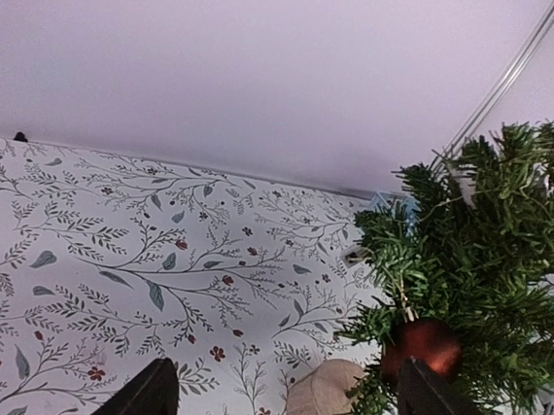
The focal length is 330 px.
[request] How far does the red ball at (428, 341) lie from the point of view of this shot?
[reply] 6.1 inches
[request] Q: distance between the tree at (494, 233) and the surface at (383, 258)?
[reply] 2.7 inches
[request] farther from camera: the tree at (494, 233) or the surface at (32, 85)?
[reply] the surface at (32, 85)
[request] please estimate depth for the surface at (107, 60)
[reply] 15.3 inches
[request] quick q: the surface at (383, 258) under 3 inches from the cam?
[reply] nope
